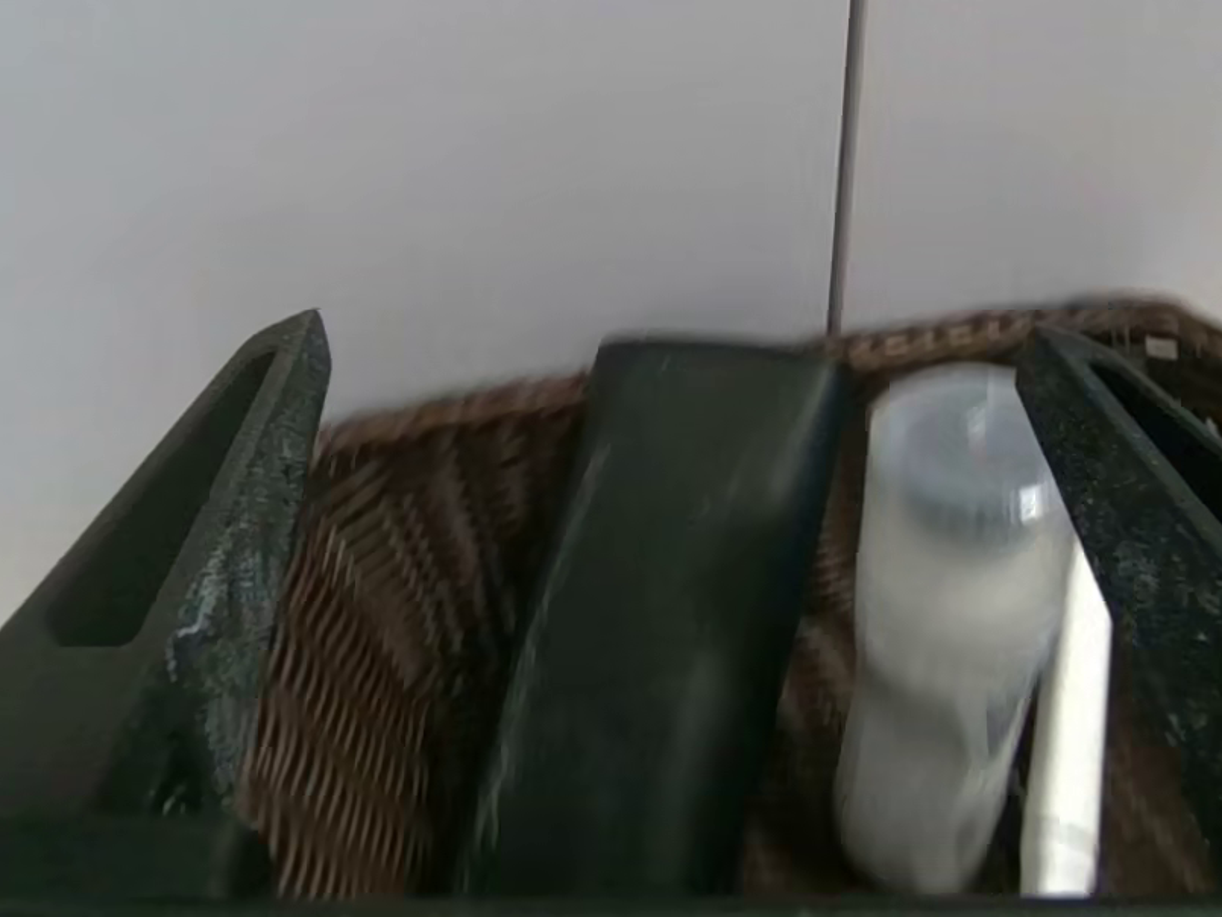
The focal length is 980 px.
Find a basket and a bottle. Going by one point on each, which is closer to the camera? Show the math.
Basket: at (372, 614), depth ≈ 29.4 cm
Bottle: at (946, 614), depth ≈ 19.2 cm
Compare the depths: 19.2 < 29.4
Closer: bottle
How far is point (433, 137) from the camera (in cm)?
25.2
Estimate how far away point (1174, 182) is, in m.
0.294
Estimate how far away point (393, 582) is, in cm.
30.0
